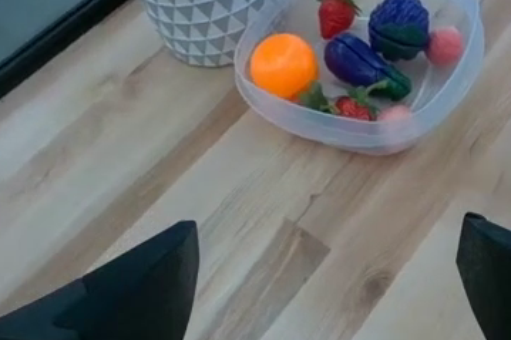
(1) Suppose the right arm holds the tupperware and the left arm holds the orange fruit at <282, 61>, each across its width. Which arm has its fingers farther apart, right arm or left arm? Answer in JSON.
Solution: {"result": "right arm"}
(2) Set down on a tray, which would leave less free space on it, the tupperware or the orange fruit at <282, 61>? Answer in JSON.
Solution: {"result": "the tupperware"}
